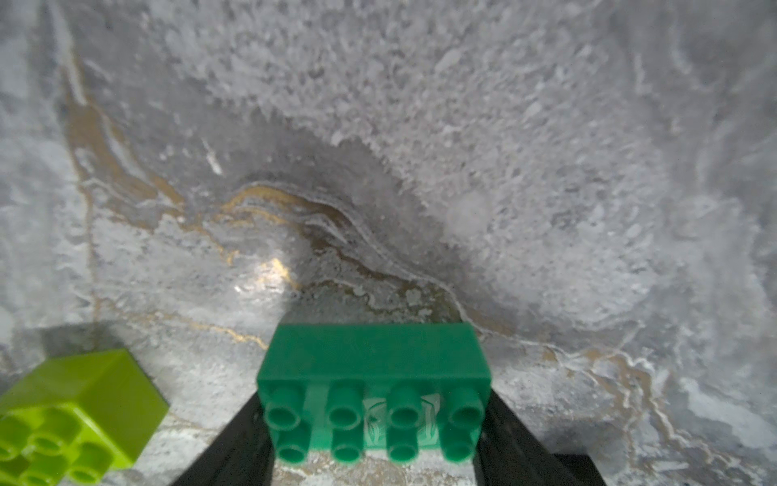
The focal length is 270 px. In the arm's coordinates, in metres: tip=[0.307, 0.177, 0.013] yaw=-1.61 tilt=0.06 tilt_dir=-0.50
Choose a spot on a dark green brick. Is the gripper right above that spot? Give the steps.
Dark green brick: at (373, 357)
Spot straight below the gripper: (378, 392)
Error right in the image ≈ -0.002 m
Error up in the image ≈ 0.026 m
Image right, in the arm's axes = (cos(yaw), sin(yaw)) = (cos(-1.61), sin(-1.61)) = (-0.039, -0.999)
Image up, in the arm's axes = (-sin(yaw), cos(yaw)) = (0.999, -0.039)
Move = error right × image right + error up × image up = -0.002 × (-0.039, -0.999) + 0.026 × (0.999, -0.039) = (0.026, 0.001) m
New position = tip + move = (0.307, 0.177) + (0.026, 0.001) = (0.333, 0.178) m
Length of the move = √(0.026² + 0.001²) = 0.026 m
Lined up (within 0.02 m)? 0.026 ≥ 0.02, so no
